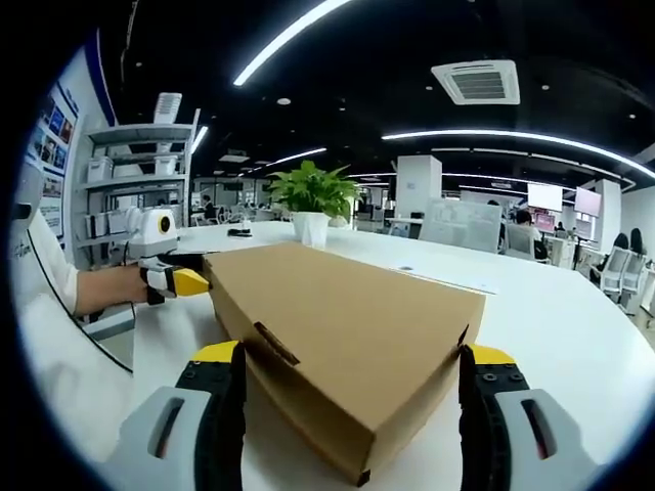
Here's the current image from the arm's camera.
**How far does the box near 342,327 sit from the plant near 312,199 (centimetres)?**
74.2 centimetres

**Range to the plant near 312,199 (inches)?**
31.7 inches

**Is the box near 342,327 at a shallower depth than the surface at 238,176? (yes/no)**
Yes

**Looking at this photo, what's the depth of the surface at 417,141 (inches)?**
163.5 inches

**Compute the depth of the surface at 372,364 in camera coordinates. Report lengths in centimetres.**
8.2 centimetres

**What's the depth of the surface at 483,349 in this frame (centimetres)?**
8.9 centimetres

